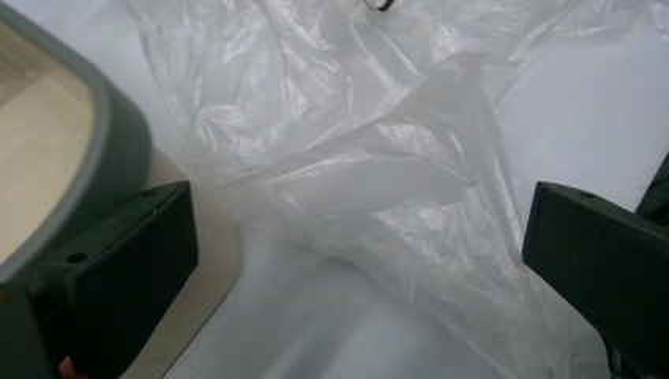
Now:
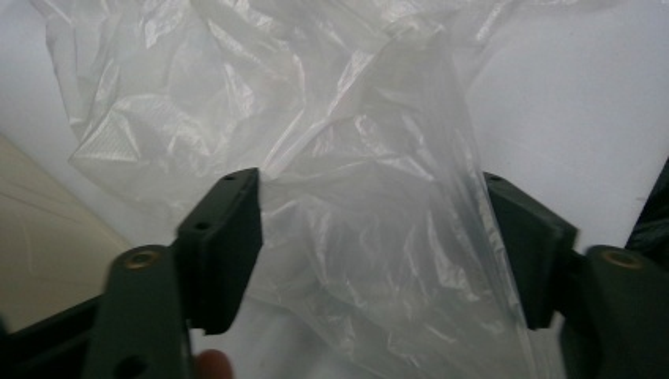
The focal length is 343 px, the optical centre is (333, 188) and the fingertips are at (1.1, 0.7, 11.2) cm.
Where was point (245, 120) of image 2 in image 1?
[296, 122]
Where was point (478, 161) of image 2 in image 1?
[505, 166]
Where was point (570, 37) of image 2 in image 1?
[588, 60]
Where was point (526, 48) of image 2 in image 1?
[552, 67]
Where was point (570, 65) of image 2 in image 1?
[587, 82]
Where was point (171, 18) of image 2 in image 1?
[244, 41]
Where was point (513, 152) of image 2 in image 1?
[539, 147]
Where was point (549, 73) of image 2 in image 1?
[571, 87]
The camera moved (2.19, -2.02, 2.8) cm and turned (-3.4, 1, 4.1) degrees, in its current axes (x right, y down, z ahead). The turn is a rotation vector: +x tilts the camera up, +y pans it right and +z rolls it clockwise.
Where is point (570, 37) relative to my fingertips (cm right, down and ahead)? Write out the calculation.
Match in image 1: (588, 60)
Lens distortion: small
With the camera's turn undone = (588, 60) rotated by (3.4, -1, -4.1) degrees = (575, 20)
Shift in y = 20 - 37 = -17 px
Pixels from centre = 20 - 188 = -168 px
Depth = (focal length * move down - pixels from centre * move ahead) / shift = (343 * (-2.02) - (-168) * 2.8) / (-17) = (-692.86 - (-470.4)) / (-17) = -222.46 / (-17) = 13.1 cm
Right of the camera: about 9.2 cm
Down from the camera: about -5.9 cm
From the fingertips = (right, down, depth) - fingertips = (9.2, -5.9, 13.1) - (1.1, 0.7, 11.2) = (8.1, -6.6, 1.9) cm
Is that point where the fingertips would close? no
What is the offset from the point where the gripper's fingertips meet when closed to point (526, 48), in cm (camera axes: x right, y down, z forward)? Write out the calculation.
Match in image 1: (552, 67)
Lens distortion: small
With the camera's turn undone = (552, 67) rotated by (3.4, -1, -4.1) degrees = (539, 30)
Shift in y = 30 - 48 = -18 px
Pixels from centre = 30 - 188 = -158 px
Depth = (focal length * move down - pixels from centre * move ahead) / shift = (343 * (-2.02) - (-158) * 2.8) / (-18) = (-692.86 - (-442.4)) / (-18) = -250.46 / (-18) = 13.9 cm
Right of the camera = (x - centre x) * depth / focal length = (526 - 333) * 13.9 / 343 = 7.8 cm
Down from the camera = (y - centre y) * depth / focal length = (48 - 188) * 13.9 / 343 = -5.7 cm
From the fingertips = (right, down, depth) - fingertips = (7.8, -5.7, 13.9) - (1.1, 0.7, 11.2) = (6.7, -6.4, 2.7) cm
Is that point where the fingertips would close? no
